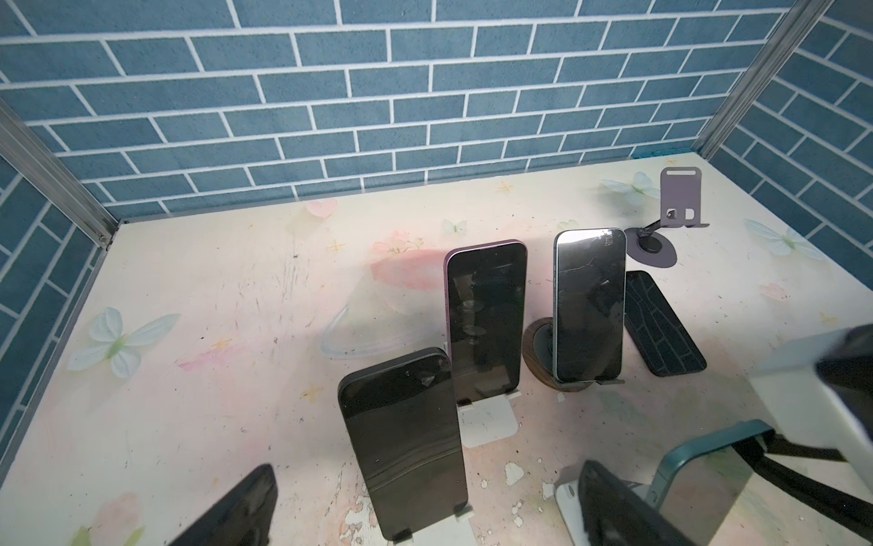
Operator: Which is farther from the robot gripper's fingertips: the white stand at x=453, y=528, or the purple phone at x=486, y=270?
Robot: The white stand.
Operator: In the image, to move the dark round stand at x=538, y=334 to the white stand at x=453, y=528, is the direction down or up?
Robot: Down.
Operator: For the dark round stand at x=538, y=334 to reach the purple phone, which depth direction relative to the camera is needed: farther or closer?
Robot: Closer.
